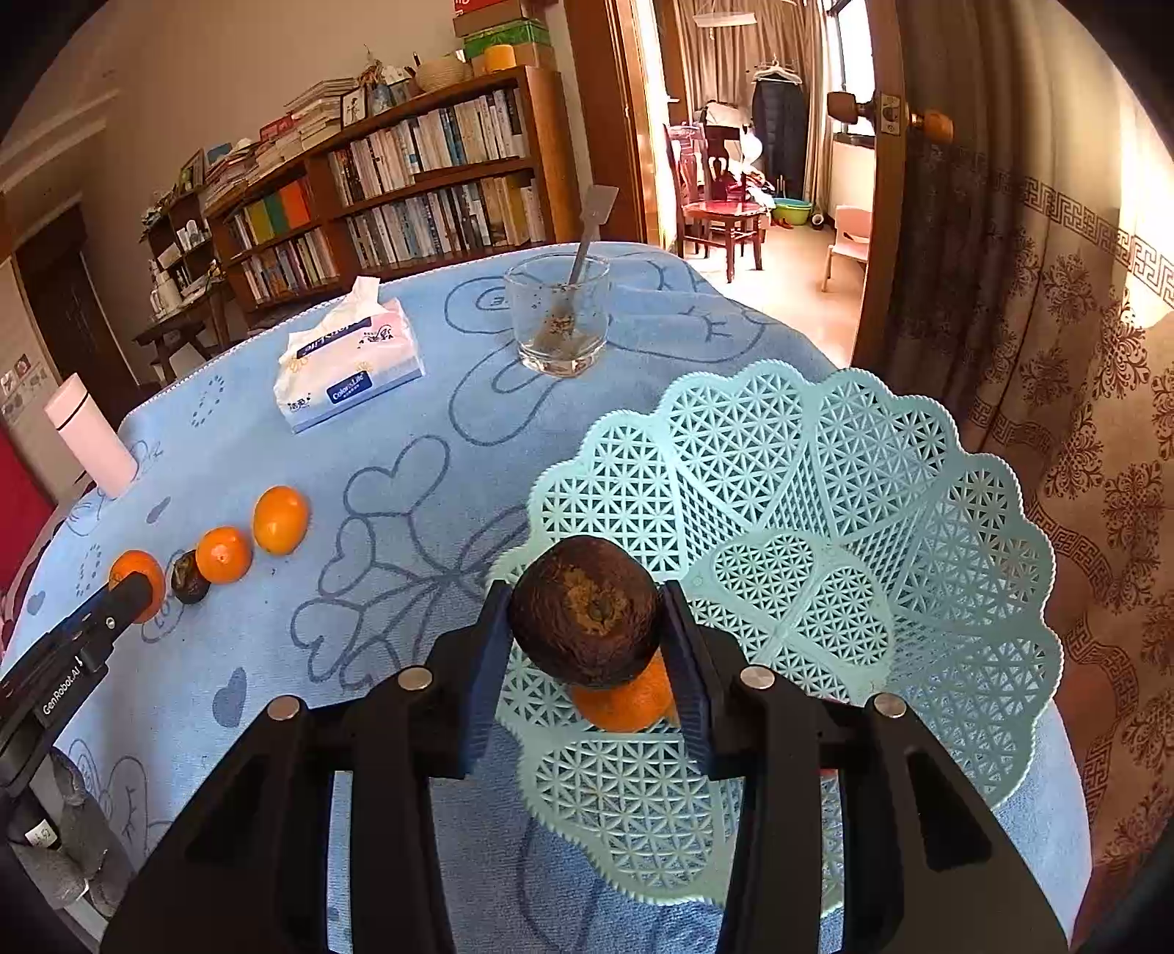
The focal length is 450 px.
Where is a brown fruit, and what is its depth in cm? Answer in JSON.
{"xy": [585, 604], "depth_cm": 10.6}
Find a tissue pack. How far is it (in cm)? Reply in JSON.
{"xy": [360, 352], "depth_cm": 31.6}
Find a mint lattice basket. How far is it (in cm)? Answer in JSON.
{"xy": [825, 521], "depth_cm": 19.0}
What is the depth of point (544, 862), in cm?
12.2
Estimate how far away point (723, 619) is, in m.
0.18
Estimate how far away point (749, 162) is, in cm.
215.2
